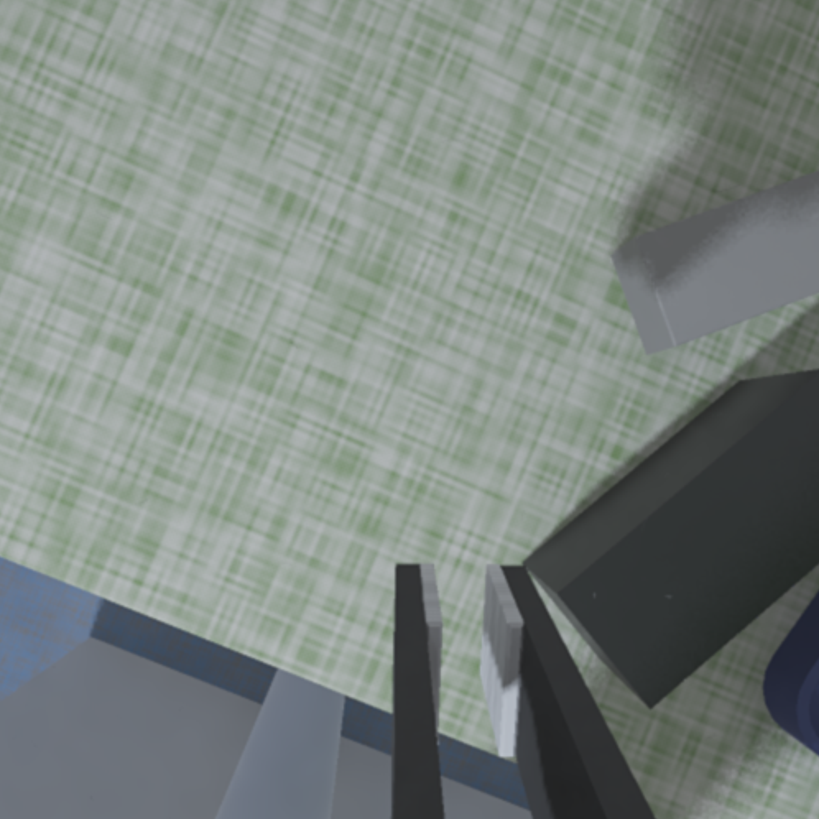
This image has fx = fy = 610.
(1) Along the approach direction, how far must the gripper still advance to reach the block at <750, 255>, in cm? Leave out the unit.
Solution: 15.9
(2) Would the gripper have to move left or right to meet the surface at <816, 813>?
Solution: right
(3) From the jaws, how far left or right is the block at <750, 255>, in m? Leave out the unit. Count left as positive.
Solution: -0.136
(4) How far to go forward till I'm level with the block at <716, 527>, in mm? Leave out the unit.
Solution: 112
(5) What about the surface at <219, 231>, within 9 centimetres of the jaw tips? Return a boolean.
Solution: False
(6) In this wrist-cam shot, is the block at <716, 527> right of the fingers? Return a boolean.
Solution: True
